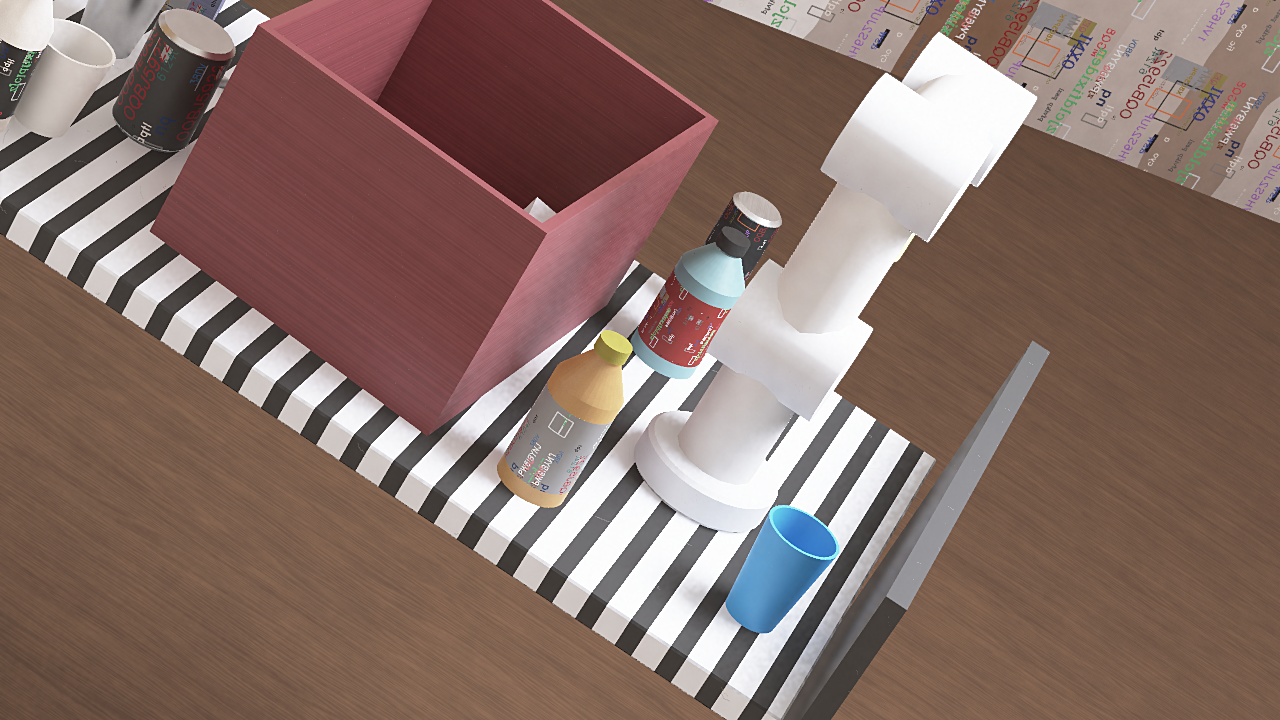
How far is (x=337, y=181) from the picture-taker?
288.5 cm

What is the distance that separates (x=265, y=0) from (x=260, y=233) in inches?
98.54

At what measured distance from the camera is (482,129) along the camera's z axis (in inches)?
128.39

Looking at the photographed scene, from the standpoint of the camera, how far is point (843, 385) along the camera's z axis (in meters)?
5.30

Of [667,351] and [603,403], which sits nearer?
[603,403]

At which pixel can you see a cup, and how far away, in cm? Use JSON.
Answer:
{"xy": [64, 79], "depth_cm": 297.1}

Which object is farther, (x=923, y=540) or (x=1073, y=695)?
(x=1073, y=695)

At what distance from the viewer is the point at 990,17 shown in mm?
6404

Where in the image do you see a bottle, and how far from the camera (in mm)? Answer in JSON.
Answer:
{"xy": [566, 423], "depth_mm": 2882}

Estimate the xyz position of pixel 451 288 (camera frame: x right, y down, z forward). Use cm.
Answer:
(-15.6, -5.9, 287.4)

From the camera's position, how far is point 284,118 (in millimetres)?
2886

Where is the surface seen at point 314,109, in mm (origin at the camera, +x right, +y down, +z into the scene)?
(-269, -207, 2873)

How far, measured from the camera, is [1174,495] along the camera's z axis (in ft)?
18.28

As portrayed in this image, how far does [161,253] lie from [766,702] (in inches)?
25.15

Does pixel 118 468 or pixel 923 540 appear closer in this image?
pixel 923 540

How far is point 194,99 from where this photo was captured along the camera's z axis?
3061mm

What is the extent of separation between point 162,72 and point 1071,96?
3.72m

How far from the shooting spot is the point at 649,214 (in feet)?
10.41

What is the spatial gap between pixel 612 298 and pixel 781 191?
2492 millimetres
